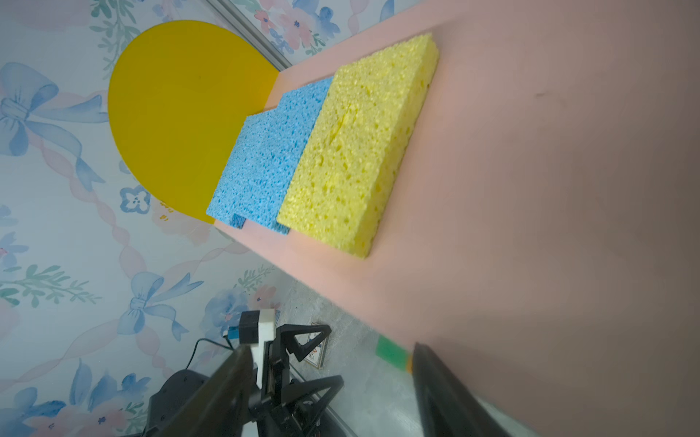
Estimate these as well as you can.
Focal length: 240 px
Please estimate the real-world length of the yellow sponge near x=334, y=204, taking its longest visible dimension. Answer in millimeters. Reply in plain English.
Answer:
The physical length of the yellow sponge near x=334, y=204 comes to roughly 120 mm.
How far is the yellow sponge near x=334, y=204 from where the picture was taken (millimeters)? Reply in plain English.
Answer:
Along the camera's viewing axis, the yellow sponge near x=334, y=204 is 142 mm out.
